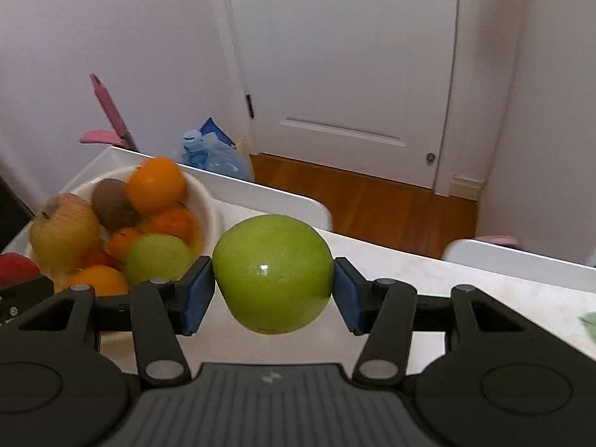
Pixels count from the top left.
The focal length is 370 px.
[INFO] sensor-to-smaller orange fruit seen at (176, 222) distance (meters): 0.312
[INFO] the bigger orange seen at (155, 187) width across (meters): 0.056
